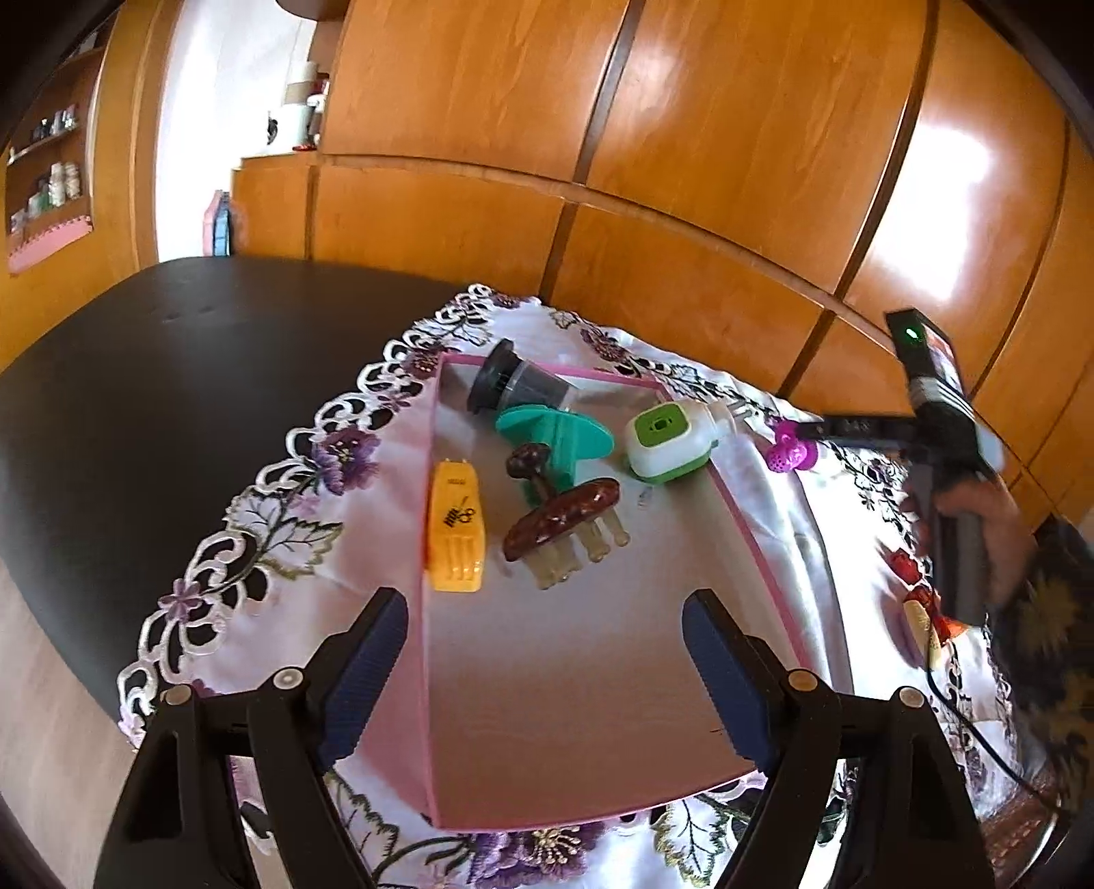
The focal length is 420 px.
Measure how far the shallow pink-rimmed tray located at (567, 708) and the yellow case located at (457, 532) are from each other.
A: 2.2 cm
B: 9.5 cm
C: 4.6 cm
B
How wide does the hand have to open to take the yellow case located at (457, 532)?
A: 2.7 cm
B: 4.7 cm
C: 8.3 cm
A
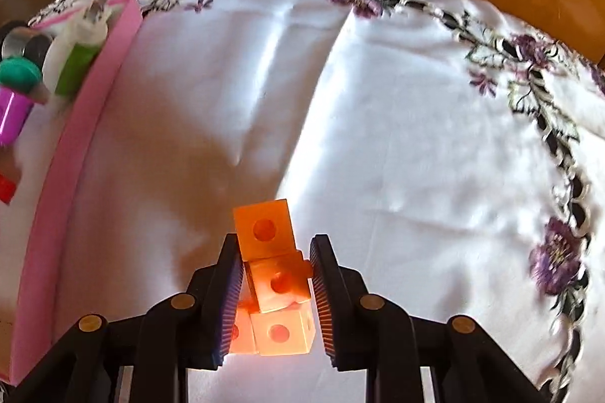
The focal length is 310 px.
How wide does the hand have to open to take the orange brick located at (264, 230)?
2.0 cm
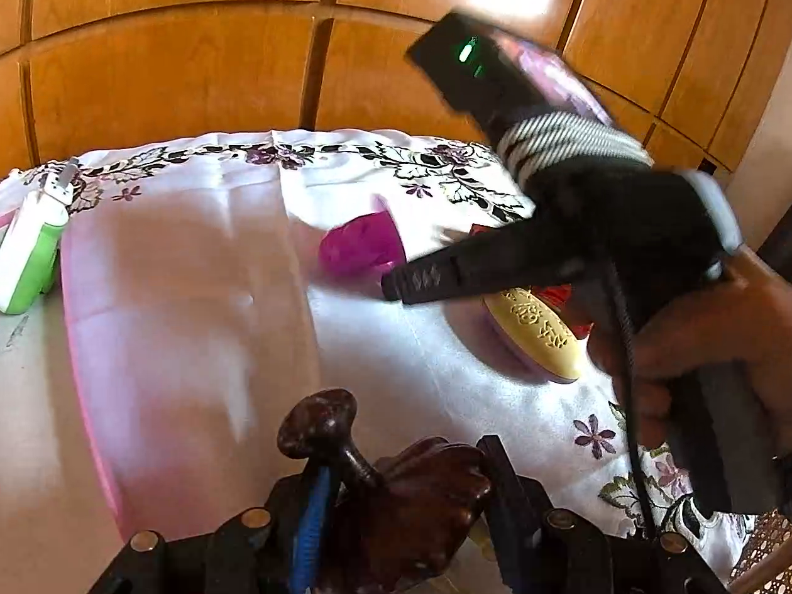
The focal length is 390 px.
How wide does the hand have to open to take the magenta cup located at (366, 242)?
A: 6.3 cm
B: 3.1 cm
B
